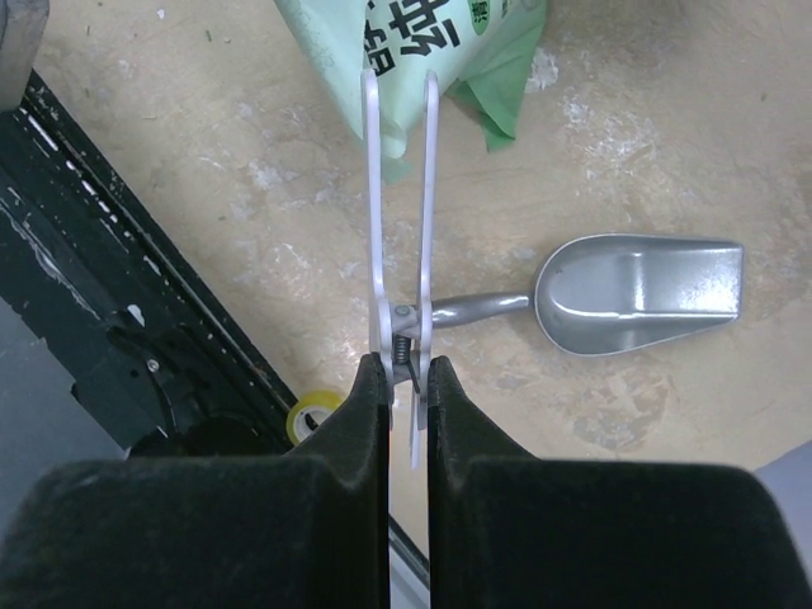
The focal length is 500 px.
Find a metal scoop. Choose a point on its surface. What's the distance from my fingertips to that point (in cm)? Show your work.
Where the fingertips would meet: pixel (410, 364), depth ≈ 15.0 cm
Metal scoop: pixel (610, 294), depth ≈ 36.0 cm
Forward = object depth − fingertip depth = 36.0 − 15.0 = 21.0 cm
Right of the fingertips ≈ 14.3 cm
Down from the fingertips ≈ -2.8 cm
Straight-line distance = √(forward² + right² + down²) = √(21.0² + 14.3² + (-2.8)²) = 25.6 cm
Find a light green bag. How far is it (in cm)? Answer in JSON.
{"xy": [477, 43], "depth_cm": 21.5}
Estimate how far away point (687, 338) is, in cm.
36.6
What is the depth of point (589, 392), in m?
0.380
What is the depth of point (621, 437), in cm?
38.7
